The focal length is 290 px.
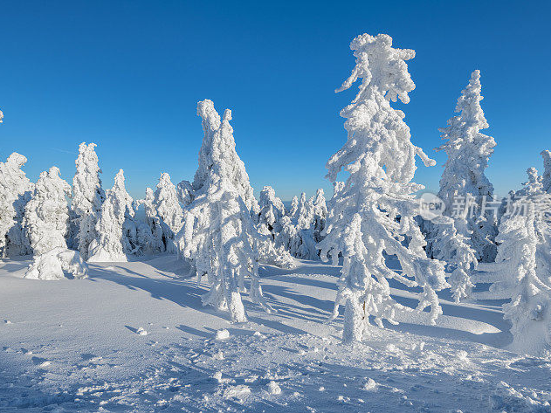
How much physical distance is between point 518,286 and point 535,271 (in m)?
1.21

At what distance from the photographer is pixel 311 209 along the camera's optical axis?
1780 inches

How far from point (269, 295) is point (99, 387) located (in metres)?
9.98

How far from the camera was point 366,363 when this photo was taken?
22.6 feet

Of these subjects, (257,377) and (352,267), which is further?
(352,267)

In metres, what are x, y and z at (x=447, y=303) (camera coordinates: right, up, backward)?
(8.80, -4.99, -15.51)

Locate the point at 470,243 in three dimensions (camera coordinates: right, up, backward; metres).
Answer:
(13.23, -2.51, -20.66)

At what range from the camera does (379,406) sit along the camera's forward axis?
478 centimetres

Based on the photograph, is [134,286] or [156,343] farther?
[134,286]

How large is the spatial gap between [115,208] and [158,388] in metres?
31.2

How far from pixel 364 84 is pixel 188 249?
8.21 metres

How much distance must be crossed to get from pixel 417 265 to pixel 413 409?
14.7 ft

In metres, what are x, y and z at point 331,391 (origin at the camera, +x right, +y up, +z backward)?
(0.97, -3.27, -5.24)

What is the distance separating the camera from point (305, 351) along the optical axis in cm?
748

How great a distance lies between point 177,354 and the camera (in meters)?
6.81

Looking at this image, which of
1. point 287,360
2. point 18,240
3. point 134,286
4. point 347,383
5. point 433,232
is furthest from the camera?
point 18,240

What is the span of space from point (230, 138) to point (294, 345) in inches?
326

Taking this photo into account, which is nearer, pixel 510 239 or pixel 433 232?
pixel 510 239

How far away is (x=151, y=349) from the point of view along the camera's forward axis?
23.1 ft

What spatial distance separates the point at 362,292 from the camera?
898 centimetres

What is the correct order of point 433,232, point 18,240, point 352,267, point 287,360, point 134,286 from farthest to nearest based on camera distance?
point 18,240 → point 433,232 → point 134,286 → point 352,267 → point 287,360

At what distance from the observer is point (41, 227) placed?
79.0 feet

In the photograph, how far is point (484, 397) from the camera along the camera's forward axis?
5.15m
